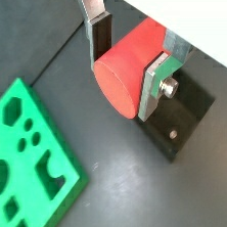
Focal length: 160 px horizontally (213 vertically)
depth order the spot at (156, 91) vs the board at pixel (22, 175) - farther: The board at pixel (22, 175)
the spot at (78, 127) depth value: 0.345 m
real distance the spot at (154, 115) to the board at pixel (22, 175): 0.259 m
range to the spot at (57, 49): 0.402 m
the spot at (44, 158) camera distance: 0.301 m
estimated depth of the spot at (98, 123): 0.336 m
